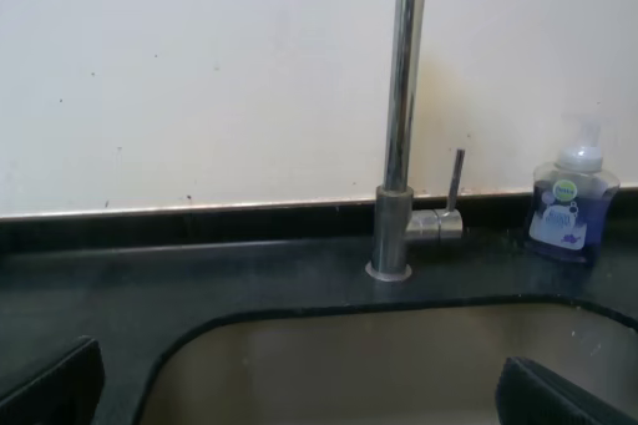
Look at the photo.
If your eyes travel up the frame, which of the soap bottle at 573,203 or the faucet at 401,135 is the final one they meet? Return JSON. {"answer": "the faucet"}
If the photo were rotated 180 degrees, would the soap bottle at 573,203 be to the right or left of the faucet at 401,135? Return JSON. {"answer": "left"}
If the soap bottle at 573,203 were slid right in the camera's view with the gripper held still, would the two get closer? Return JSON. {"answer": "no"}
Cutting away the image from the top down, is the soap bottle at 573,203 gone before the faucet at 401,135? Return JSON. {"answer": "no"}
